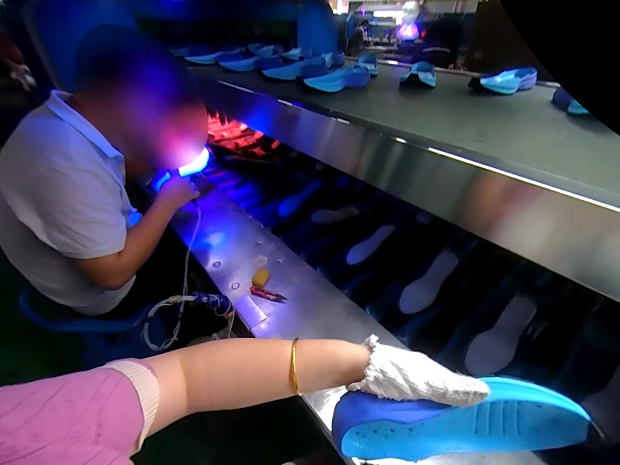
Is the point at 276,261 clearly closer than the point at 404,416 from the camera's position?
No

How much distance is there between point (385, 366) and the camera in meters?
0.299

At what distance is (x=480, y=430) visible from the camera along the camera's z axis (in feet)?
1.006

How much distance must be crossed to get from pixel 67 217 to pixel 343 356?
0.670m

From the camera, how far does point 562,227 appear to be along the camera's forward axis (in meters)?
0.494

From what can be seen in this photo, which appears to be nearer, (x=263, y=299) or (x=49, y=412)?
(x=49, y=412)

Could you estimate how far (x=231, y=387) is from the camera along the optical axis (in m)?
0.317

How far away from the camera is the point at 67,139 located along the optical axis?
0.668 m

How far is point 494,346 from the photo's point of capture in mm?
634

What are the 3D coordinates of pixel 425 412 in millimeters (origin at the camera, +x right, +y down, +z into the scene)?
(115, 179, 286)

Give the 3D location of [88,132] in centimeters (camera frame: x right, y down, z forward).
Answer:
(-54.3, -24.6, 70.8)

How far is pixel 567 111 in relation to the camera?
621 mm

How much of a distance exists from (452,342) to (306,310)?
0.353m

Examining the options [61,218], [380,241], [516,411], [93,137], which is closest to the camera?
[516,411]

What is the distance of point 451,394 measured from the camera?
0.905ft

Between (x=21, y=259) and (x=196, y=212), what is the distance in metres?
0.442

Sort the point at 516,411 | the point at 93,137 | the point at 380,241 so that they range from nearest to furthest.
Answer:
the point at 516,411 → the point at 93,137 → the point at 380,241

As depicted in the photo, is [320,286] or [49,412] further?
[320,286]

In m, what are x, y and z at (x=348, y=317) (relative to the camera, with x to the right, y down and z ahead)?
(0.091, 0.203, 0.685)

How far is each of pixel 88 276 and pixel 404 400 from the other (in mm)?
790

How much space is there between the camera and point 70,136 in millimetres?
675

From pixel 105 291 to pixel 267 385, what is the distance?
0.708 meters

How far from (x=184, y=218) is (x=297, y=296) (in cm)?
59.1
